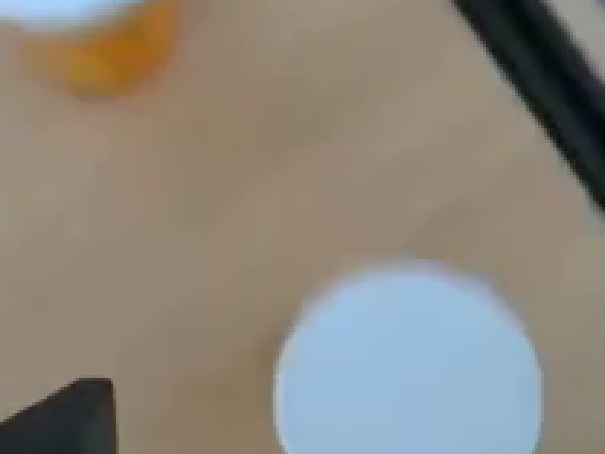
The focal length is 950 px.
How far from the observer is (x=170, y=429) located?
8.73 inches

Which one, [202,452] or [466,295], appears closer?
[466,295]

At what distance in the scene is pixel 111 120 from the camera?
0.228 meters

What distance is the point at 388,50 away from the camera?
23.3 cm

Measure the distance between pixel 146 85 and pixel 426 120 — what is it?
68 mm

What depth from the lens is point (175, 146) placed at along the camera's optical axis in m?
0.228

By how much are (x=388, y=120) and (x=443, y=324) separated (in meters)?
0.082

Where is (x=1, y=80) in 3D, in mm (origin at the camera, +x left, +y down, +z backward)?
(72, -35, -227)

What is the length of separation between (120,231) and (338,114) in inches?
2.34

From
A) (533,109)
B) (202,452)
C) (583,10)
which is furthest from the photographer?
(583,10)

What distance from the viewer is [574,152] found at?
251mm

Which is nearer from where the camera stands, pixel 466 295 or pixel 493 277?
pixel 466 295

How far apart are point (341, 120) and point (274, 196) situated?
0.025 meters

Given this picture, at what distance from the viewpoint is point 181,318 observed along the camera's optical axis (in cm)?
22.4

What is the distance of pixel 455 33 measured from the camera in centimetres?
23.4

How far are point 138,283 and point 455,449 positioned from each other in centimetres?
9.5

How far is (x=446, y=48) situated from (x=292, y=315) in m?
0.075

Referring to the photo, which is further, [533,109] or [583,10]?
[583,10]

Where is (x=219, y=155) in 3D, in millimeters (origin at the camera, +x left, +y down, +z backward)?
(20, -17, -228)

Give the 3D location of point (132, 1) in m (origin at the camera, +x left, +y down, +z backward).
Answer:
(0.030, -0.040, -0.167)

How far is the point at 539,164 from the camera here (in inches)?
9.15

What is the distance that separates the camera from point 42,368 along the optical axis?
0.725 ft

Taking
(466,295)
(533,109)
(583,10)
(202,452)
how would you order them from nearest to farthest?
(466,295) < (202,452) < (533,109) < (583,10)
